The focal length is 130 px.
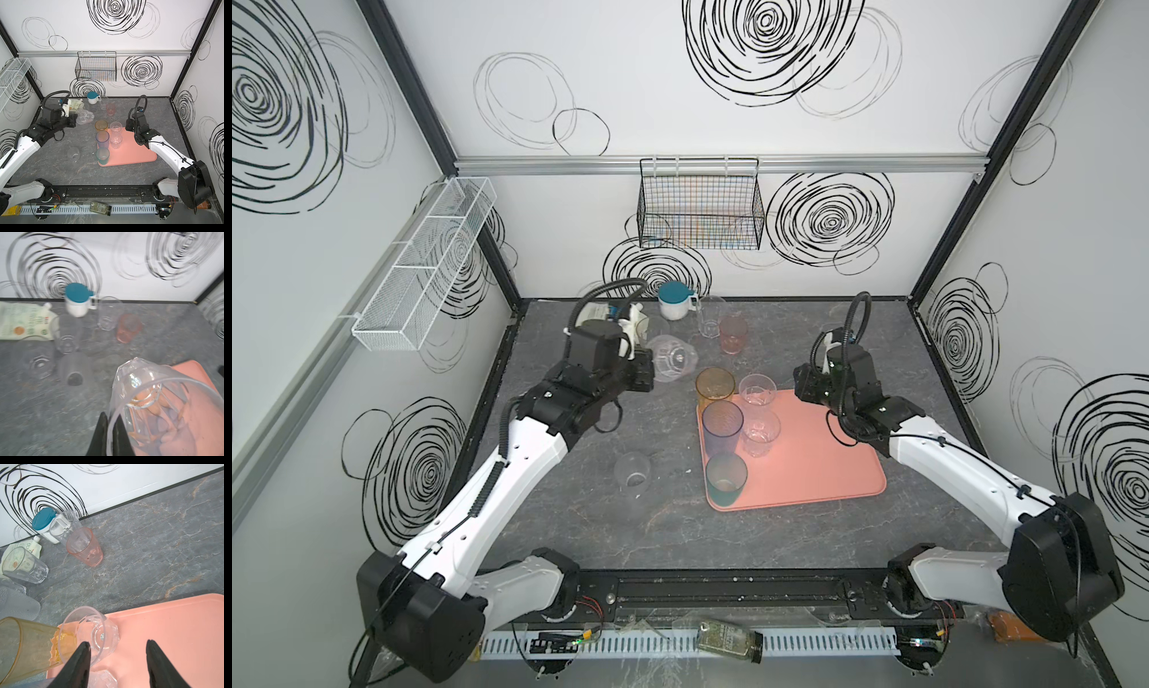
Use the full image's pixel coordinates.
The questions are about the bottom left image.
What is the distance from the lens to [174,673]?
6.1 centimetres

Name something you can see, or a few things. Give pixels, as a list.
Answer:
- clear glass (95, 634)

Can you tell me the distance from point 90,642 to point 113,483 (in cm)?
43.2

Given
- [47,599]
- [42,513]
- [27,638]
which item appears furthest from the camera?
[42,513]

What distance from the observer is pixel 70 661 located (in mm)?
73

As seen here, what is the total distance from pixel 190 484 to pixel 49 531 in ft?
1.411

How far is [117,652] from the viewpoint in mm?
248

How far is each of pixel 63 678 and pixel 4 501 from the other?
2.084 ft

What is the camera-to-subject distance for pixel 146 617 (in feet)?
0.821

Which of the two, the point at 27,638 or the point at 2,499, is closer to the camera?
the point at 27,638

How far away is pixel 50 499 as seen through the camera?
0.461m

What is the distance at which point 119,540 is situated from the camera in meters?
0.359

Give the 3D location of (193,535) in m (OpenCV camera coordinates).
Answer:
(0.189, -0.089, 0.280)

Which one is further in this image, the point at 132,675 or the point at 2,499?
the point at 2,499

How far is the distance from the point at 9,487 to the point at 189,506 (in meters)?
0.565

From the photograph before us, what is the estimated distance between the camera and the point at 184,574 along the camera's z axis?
0.844 feet

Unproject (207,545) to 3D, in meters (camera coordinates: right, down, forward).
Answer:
(0.205, -0.060, 0.260)

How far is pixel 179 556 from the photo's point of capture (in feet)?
0.901
